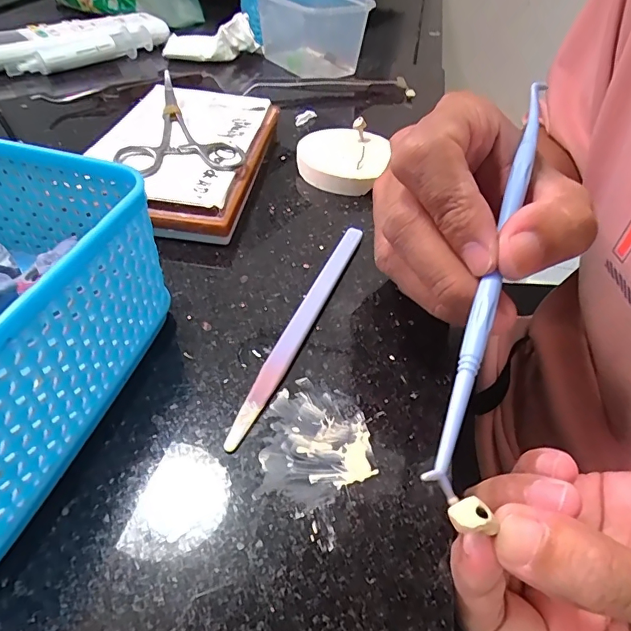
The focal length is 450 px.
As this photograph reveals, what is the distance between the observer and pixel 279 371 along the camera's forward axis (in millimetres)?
180

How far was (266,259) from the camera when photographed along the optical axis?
0.232 metres

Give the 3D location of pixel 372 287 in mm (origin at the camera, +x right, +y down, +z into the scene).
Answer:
(28, -14, 223)

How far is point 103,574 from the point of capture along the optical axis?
0.129 meters

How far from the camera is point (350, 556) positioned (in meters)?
0.137

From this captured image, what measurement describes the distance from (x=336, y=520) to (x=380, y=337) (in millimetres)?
82

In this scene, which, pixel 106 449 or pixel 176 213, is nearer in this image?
pixel 106 449

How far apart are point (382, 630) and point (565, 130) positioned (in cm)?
35.0

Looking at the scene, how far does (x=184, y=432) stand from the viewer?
162 mm

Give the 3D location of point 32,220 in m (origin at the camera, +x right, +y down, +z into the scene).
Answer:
(-0.120, -0.041, 0.192)

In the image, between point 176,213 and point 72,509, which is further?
point 176,213

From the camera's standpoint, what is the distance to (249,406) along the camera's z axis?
16.9cm

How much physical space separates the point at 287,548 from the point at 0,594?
7.9 cm

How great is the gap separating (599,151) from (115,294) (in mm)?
299

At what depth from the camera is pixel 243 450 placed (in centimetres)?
15.8

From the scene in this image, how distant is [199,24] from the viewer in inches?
23.99

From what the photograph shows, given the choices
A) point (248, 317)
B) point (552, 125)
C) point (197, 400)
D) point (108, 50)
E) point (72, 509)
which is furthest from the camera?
point (108, 50)

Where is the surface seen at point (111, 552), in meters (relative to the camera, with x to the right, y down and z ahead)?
(-0.060, 0.070, 0.133)

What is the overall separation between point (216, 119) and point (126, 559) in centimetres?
25.9

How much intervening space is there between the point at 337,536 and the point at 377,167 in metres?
0.253

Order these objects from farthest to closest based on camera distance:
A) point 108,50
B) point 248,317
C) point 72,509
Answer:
point 108,50
point 248,317
point 72,509

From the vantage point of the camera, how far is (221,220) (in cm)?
22.9
